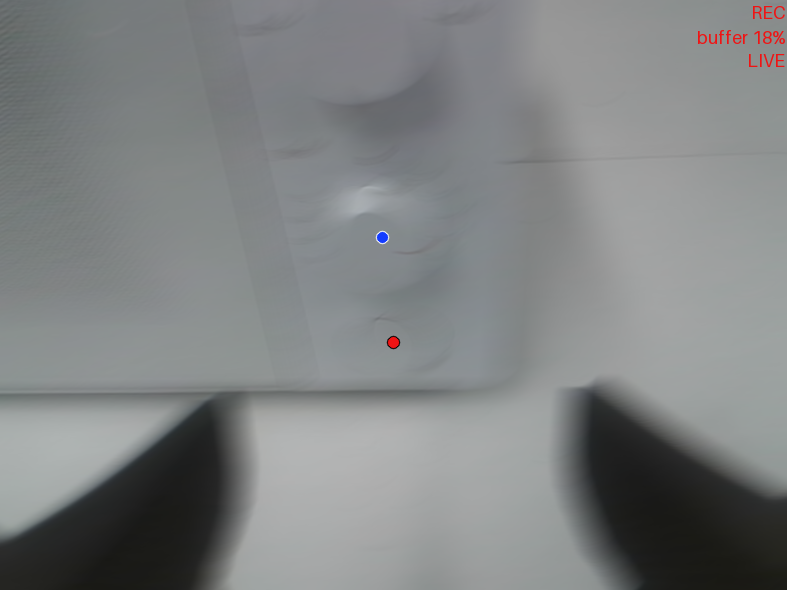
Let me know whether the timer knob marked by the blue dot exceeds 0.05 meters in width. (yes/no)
no
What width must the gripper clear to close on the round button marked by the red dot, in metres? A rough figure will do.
0.03 meters
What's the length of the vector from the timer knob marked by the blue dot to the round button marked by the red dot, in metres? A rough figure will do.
0.06 meters
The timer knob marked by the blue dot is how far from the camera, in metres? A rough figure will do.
0.22 meters
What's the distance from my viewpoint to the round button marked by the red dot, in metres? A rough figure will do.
0.27 meters
